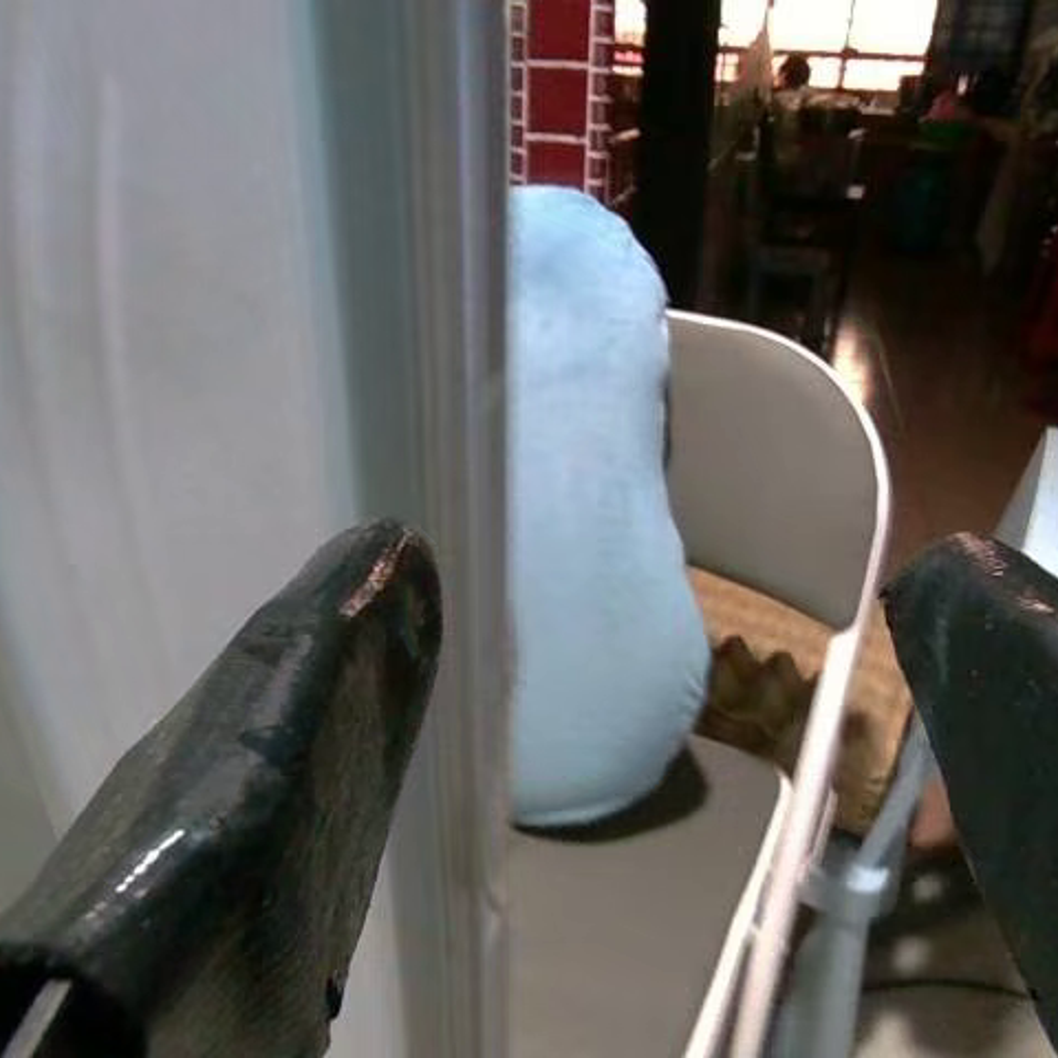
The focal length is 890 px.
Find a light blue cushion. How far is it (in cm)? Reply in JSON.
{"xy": [609, 633], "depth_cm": 57.0}
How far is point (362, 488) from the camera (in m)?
0.198
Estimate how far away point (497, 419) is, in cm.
20.3
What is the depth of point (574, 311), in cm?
56.9
